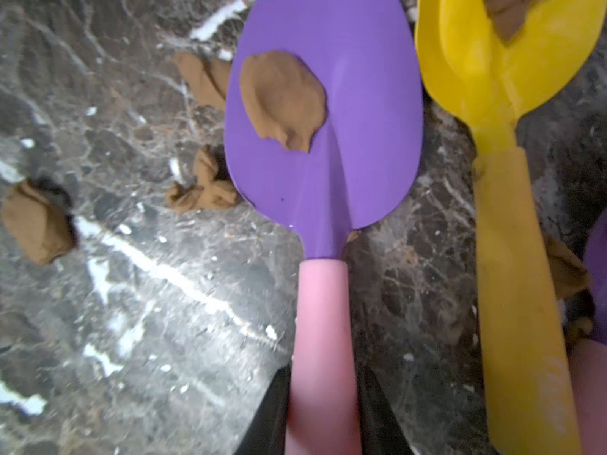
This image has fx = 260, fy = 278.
Tell me how far into the scene the trowel at x=324, y=236 sits, measured from the camera. Use inches.
3.5 inches

distance camera the spot at x=537, y=181
Use inches.
4.0 inches

Which has more distance from the camera: the spot at x=89, y=53 or the spot at x=479, y=223?
the spot at x=89, y=53

Estimate the true distance between the spot at x=479, y=223 and the trowel at x=324, y=236. Use inches.
2.4 inches

For the spot at x=413, y=49 and the spot at x=140, y=277, whose distance to the camera is larger?
the spot at x=140, y=277

